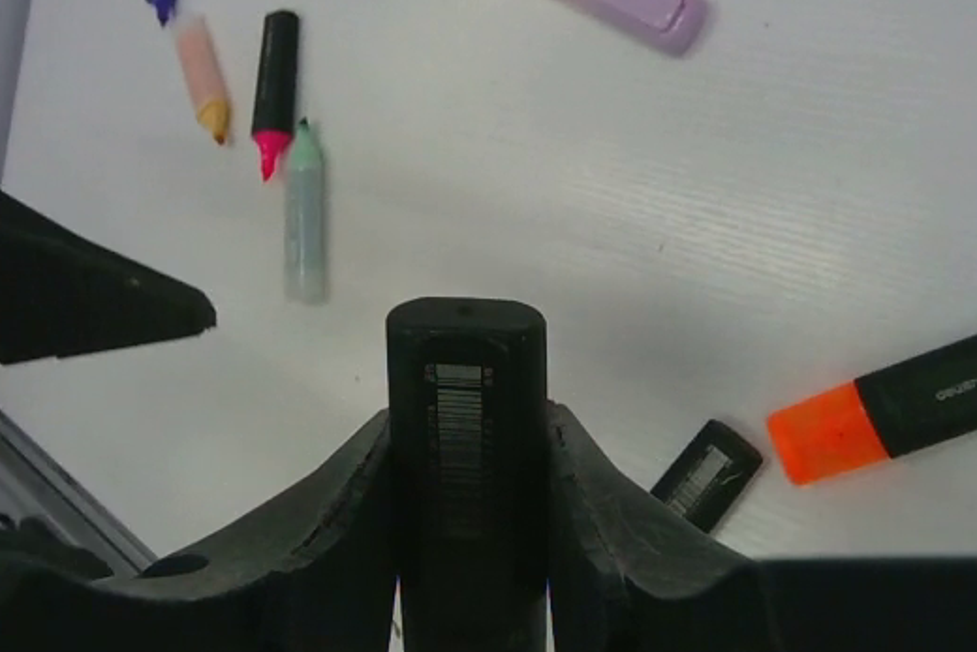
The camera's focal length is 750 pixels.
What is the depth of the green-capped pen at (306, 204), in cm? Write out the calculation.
Actual span ~ 10.2 cm
Opposite edges: (306, 121), (306, 303)
Apparent span = 303 - 121 = 182 px
Depth = focal length * actual span / apparent span = 750 * 10.2 / 182 = 42.0 cm
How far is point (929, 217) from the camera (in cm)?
23.3
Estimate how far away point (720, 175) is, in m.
0.275
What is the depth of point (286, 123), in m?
0.421
